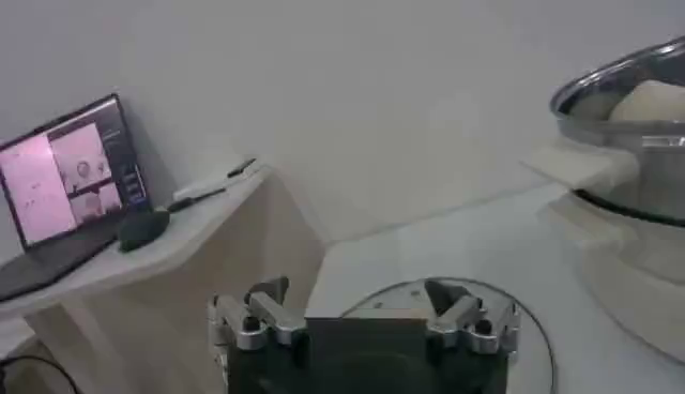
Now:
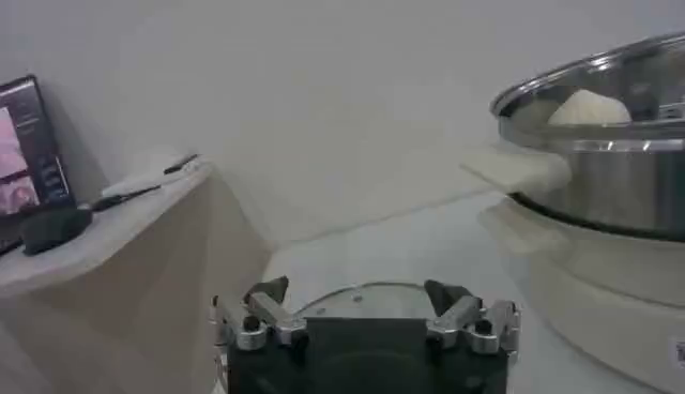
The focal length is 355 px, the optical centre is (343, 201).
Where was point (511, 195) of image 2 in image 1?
[574, 191]
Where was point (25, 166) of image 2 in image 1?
[110, 174]
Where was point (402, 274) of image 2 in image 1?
[458, 270]
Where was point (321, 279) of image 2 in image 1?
[377, 275]
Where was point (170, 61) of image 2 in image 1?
[231, 73]
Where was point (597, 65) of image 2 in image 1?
[665, 53]
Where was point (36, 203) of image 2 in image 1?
[120, 207]
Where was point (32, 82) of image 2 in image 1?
[115, 100]
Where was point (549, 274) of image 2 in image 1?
[615, 269]
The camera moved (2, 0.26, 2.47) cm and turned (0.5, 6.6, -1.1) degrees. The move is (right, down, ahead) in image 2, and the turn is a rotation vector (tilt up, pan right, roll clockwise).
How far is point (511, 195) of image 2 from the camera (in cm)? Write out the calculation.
In image 1: (574, 191)
Lens distortion: small
Corrected for the turn = (574, 191) rotated by (-0.5, -6.6, 1.1) degrees = (520, 198)
Shift in x = 520 - 511 = 9 px, too small to triangulate
Estimated depth ~ 31.4 cm
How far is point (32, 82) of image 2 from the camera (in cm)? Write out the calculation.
In image 1: (115, 100)
Lens distortion: small
Corrected for the turn = (115, 100) rotated by (-0.5, -6.6, 1.1) degrees = (55, 90)
Shift in x = 55 - 32 = 23 px
Pixels from centre = 55 - 343 = -288 px
Depth = (focal length * move right - pixels from centre * move ahead) / shift = (355 * 2 - (-288) * 2.47) / 23 = (710 - (-711.36)) / 23 = 1421.36 / 23 = 61.8 cm
